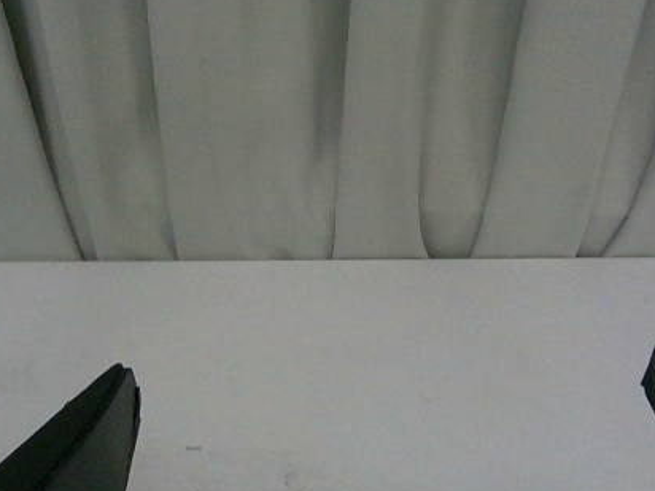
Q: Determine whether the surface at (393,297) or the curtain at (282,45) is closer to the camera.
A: curtain at (282,45)
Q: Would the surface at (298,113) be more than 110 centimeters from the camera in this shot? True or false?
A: False.
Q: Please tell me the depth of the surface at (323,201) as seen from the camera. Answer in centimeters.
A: 54.8
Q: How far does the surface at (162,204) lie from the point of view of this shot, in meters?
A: 0.554
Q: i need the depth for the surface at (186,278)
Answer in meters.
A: 0.569
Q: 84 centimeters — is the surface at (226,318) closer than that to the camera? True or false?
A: True.
